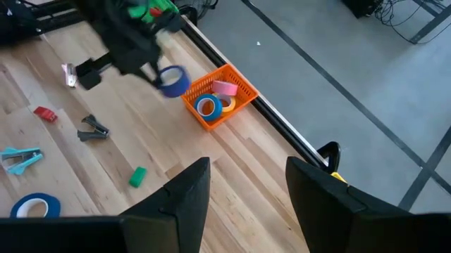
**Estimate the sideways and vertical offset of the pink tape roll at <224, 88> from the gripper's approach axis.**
left 24mm; down 46mm

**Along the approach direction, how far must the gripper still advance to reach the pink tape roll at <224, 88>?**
435mm

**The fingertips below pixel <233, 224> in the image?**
no

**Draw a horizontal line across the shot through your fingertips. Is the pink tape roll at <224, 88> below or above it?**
above

